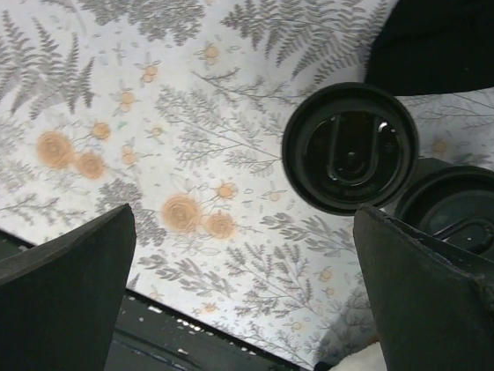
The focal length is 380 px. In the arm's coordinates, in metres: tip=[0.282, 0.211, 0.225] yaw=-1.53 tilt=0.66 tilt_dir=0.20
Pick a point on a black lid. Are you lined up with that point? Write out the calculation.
Black lid: pixel (350, 148)
Spot straight below the gripper: (275, 131)
Offset right in the picture ≈ 0.053 m
Offset up in the picture ≈ 0.007 m (measured parallel to the ground, though from here the point appears below the landing spot)
Picture right, in the arm's axes = (cos(yaw), sin(yaw)) = (cos(-1.53), sin(-1.53)) = (0.041, -0.999)
Picture up, in the arm's axes = (-sin(yaw), cos(yaw)) = (0.999, 0.041)
Move = offset right × picture right + offset up × picture up = 0.053 × (0.041, -0.999) + 0.007 × (0.999, 0.041) = (0.009, -0.053) m
Goal = tip + move = (0.282, 0.211) + (0.009, -0.053) = (0.291, 0.158) m
Length of the move = √(0.009² + (-0.053)²) = 0.054 m
Lined up (within 0.02 m)? 0.054 ≥ 0.02, so no
